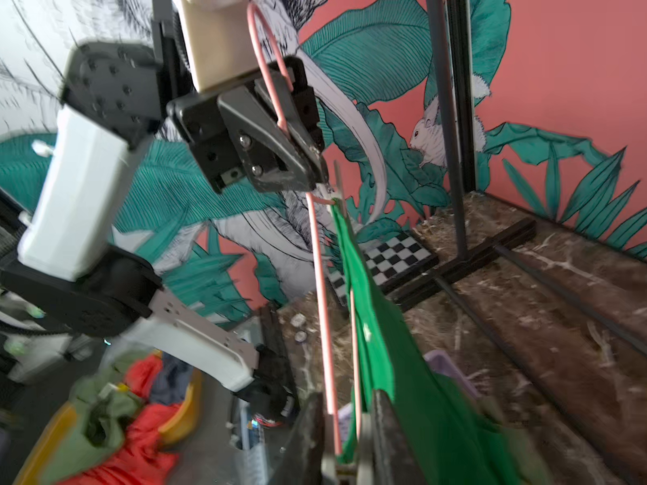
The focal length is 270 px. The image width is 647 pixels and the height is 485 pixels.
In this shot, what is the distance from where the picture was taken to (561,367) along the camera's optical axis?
1.359 ft

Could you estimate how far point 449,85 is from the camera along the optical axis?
423 millimetres

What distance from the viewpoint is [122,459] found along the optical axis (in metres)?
0.528

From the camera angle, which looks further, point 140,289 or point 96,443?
point 96,443

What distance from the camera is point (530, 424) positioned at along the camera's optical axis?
0.381m

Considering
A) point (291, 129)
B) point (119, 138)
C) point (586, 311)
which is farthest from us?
point (586, 311)

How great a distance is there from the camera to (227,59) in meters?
0.187

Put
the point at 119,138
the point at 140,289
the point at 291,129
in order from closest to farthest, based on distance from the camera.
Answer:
1. the point at 291,129
2. the point at 119,138
3. the point at 140,289

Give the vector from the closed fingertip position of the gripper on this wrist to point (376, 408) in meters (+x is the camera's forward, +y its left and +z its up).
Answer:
(-0.016, -0.008, 0.007)

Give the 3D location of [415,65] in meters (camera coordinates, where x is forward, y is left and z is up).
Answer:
(0.671, -0.230, 0.411)

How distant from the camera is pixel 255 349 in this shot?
0.504 m

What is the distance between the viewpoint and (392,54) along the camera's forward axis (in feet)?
2.109

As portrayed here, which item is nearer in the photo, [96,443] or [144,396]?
[96,443]

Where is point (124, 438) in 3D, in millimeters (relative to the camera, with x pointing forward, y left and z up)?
(530, 370, -343)

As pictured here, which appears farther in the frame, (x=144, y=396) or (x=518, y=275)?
(x=144, y=396)

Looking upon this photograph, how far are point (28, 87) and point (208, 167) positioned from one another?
53.9 centimetres

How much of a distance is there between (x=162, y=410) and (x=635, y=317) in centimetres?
89.8

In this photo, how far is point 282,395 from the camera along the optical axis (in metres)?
0.525

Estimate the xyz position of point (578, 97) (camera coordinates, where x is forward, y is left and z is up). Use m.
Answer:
(0.499, -0.498, 0.264)

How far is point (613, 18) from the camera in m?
0.412

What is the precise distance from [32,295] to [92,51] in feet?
0.798

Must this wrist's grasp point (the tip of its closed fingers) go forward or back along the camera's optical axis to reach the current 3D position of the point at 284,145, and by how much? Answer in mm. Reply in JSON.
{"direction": "forward", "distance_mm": 67}

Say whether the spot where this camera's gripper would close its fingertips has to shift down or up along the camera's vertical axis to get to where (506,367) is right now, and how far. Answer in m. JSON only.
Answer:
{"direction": "down", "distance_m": 0.152}

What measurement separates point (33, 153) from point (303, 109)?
604 mm

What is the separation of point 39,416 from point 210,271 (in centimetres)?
72.9

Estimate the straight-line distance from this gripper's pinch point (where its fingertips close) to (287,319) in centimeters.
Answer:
68.4

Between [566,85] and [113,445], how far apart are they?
1.076 metres
